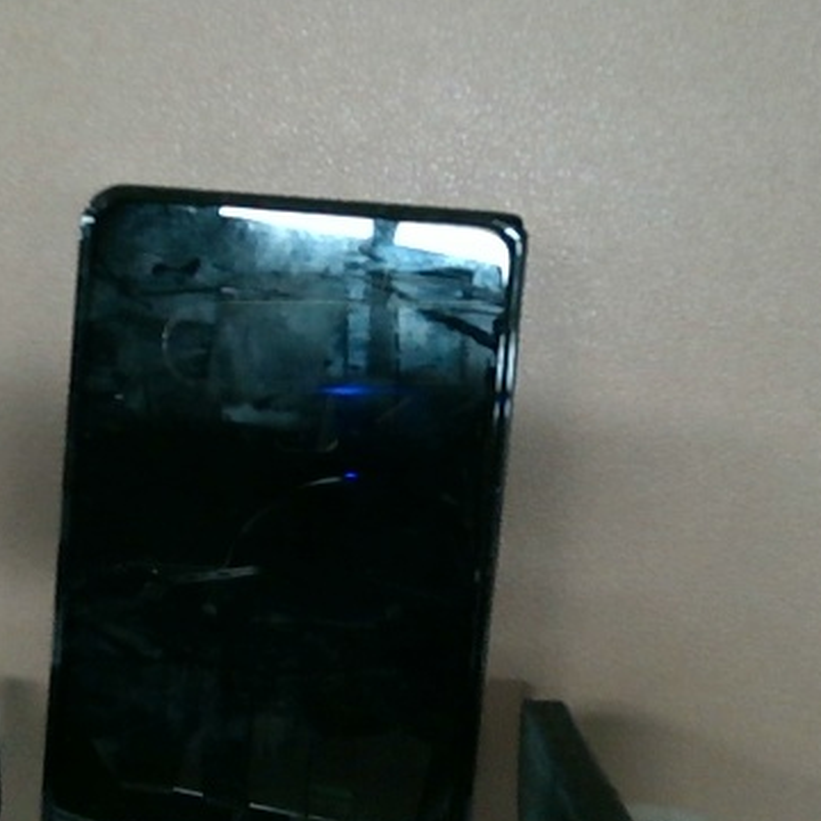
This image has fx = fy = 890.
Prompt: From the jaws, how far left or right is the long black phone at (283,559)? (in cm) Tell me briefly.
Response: That's 0.5 centimeters right.

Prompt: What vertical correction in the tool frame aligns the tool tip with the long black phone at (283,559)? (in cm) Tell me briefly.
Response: Shift 3.7 centimeters up to line up.

